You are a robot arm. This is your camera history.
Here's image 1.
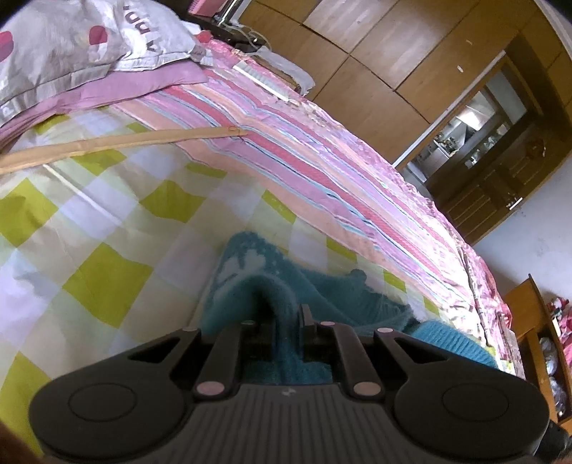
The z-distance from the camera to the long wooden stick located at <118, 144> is 0.25 m.
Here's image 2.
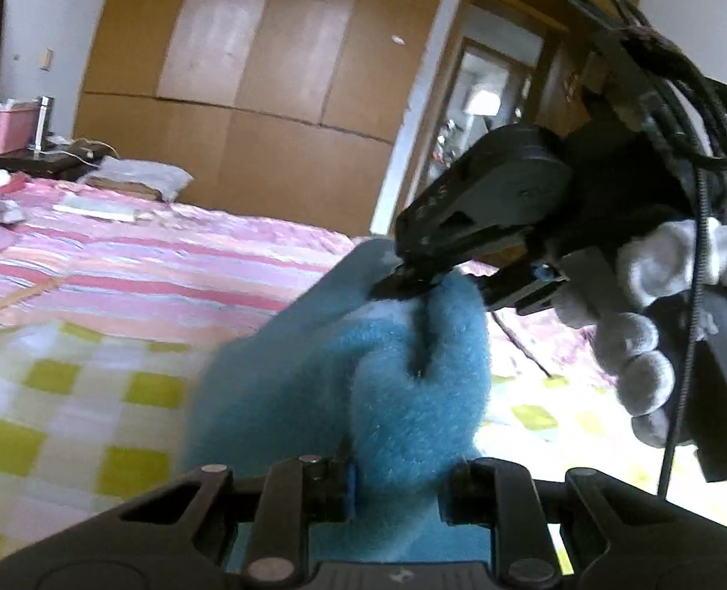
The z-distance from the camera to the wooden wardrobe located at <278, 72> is 1.90 m.
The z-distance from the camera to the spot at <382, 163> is 2.20 m.
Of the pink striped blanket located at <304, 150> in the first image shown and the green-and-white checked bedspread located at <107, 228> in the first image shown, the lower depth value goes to the green-and-white checked bedspread.
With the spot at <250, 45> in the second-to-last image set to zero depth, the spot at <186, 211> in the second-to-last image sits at -0.68 m.
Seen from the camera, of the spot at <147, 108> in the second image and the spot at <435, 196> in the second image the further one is the spot at <147, 108> in the second image.
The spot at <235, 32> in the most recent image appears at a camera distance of 1.78 m.
